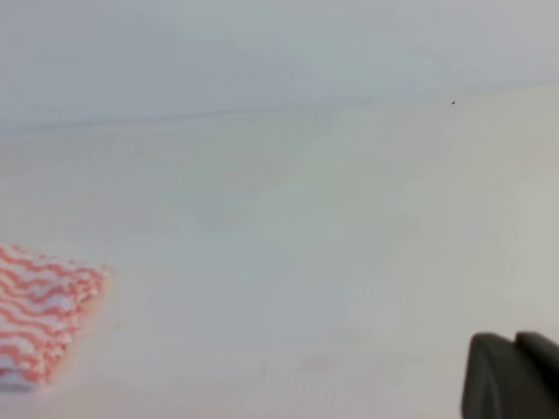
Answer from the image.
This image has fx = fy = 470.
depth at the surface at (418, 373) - 28.3 centimeters.
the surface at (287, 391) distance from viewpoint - 27.4 centimeters.
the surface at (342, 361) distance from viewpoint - 29.0 centimeters.
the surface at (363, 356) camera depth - 29.3 centimeters.
